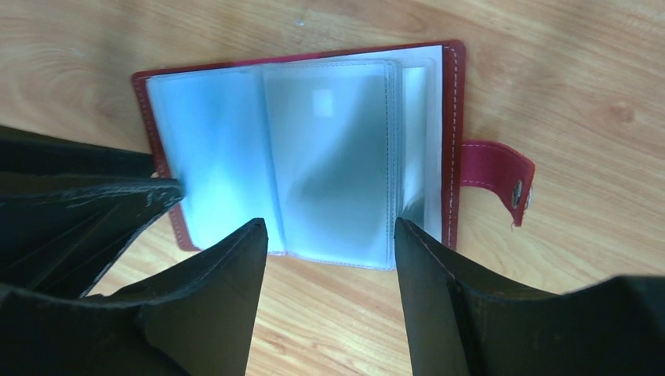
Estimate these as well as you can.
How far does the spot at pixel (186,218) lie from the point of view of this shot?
19.0 centimeters
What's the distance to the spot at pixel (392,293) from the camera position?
18.5 centimeters
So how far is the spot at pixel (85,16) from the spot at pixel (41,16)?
2.8 centimeters
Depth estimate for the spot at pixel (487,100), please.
13.7 centimeters
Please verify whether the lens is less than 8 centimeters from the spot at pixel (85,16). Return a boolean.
false
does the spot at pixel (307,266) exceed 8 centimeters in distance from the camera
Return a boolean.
true
